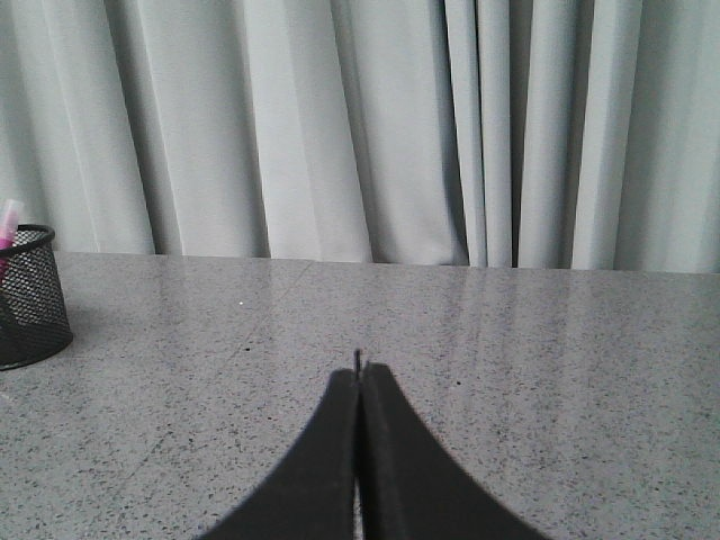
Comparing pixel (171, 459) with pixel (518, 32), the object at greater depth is pixel (518, 32).
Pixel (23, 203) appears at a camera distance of 734 millimeters.
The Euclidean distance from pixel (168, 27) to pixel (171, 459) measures 487 millimeters.
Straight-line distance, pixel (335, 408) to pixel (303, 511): 28 millimeters.
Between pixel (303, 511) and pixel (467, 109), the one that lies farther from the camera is pixel (467, 109).
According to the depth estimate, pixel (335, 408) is 93 millimeters from the camera.
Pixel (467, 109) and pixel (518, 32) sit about 92 millimeters from each other.
